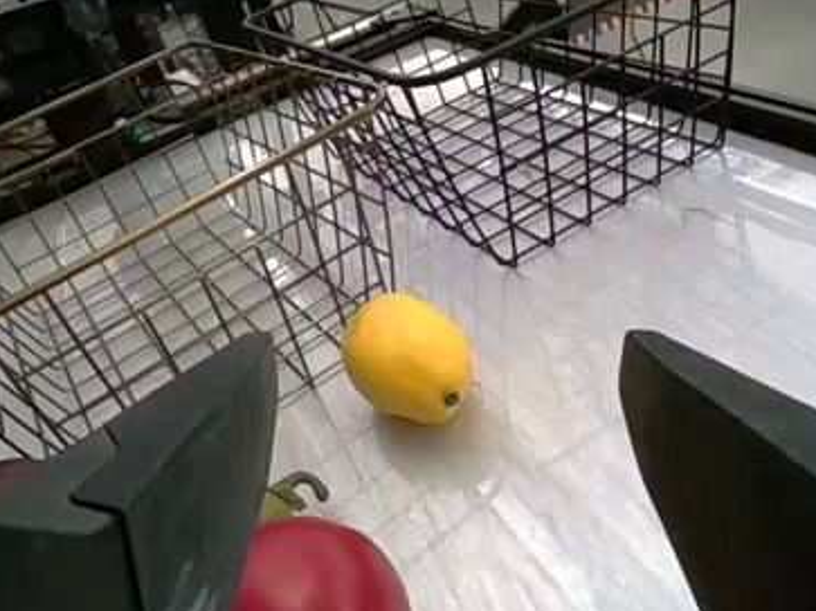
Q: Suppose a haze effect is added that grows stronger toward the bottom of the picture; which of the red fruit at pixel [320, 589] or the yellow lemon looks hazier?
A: the red fruit
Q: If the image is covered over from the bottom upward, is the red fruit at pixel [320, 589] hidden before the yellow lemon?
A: yes
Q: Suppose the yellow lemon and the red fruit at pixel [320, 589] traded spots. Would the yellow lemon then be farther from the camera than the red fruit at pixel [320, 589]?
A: no
